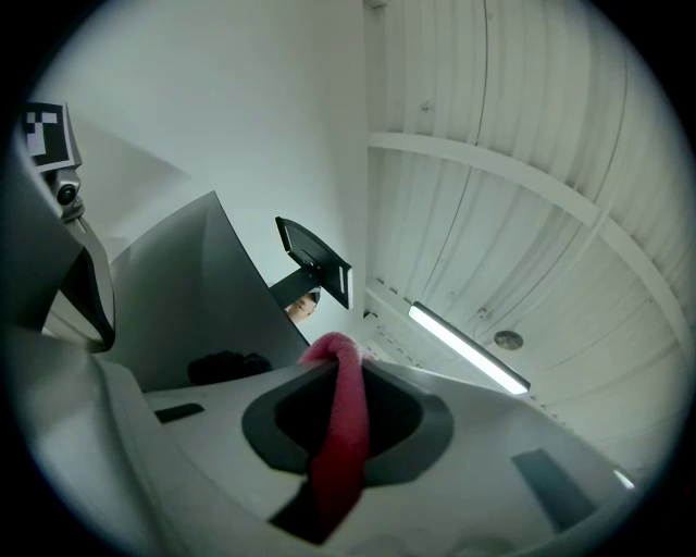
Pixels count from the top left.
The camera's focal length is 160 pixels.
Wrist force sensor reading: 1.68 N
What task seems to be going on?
The gripper seems to be handling a reddish-pink cloth, perhaps to move or fold it.
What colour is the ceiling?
The ceiling is white.
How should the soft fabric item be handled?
Grip it firmly enough that it doesn't slip, and keep its loose end from snagging.
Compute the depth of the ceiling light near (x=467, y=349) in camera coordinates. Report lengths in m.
approx. 0.994 m
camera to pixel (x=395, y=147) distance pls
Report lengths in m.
approx. 0.905 m
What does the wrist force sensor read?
1.68 N
